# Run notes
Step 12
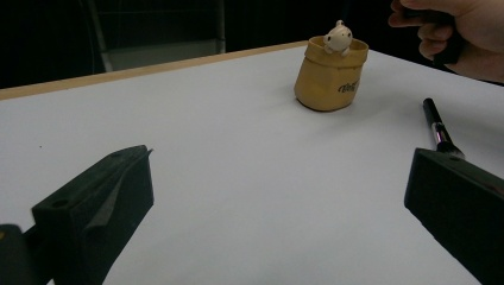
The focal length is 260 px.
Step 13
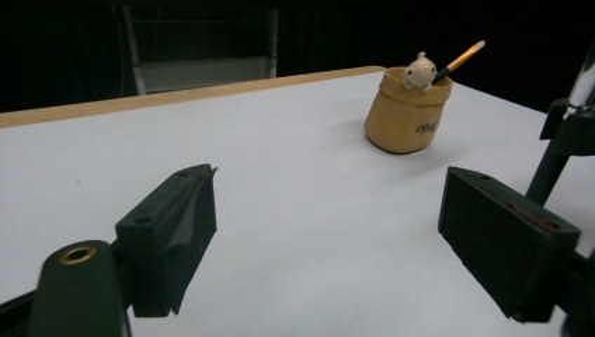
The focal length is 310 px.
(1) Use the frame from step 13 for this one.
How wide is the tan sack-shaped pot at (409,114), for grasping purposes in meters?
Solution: 0.073
